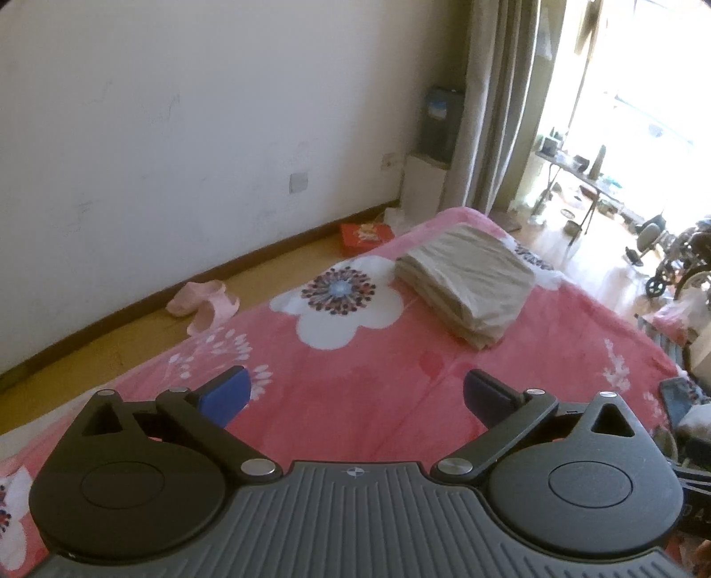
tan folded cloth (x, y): (467, 285)
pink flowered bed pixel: (377, 377)
